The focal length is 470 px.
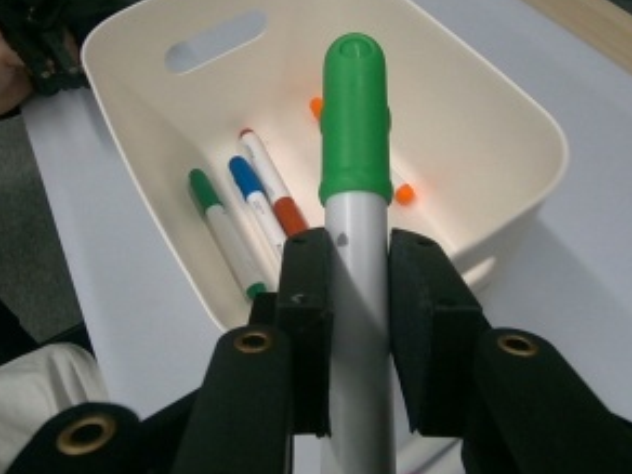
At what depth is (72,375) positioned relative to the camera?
16.92 inches

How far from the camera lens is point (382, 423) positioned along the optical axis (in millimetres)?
87

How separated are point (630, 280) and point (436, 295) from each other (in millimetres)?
319

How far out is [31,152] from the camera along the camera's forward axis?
4.697 ft

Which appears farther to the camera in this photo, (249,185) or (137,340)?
(249,185)

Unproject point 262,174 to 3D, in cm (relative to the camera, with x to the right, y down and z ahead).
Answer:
(-4.3, -5.1, 38.4)

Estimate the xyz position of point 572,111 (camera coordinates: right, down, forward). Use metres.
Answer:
(0.220, -0.108, 0.402)

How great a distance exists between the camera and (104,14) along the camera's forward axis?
1.457ft

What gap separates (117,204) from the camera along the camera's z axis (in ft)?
1.339

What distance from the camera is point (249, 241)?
1.208 ft

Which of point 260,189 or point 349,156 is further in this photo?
point 260,189

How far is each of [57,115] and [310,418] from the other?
50.2cm

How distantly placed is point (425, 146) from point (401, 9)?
0.319 feet

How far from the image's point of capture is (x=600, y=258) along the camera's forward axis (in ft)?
1.098

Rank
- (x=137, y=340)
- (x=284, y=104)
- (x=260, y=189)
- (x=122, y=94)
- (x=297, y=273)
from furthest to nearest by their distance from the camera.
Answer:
(x=284, y=104) > (x=260, y=189) > (x=137, y=340) > (x=122, y=94) > (x=297, y=273)

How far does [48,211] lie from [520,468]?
1.476 m

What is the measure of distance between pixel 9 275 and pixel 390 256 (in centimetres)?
137.3

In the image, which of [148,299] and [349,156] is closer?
[349,156]

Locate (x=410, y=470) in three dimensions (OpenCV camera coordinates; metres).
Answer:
(0.054, 0.135, 0.272)

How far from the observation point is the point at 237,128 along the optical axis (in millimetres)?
409

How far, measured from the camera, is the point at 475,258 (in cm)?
20.9

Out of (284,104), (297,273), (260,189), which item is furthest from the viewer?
(284,104)

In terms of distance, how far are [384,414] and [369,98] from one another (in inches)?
2.89
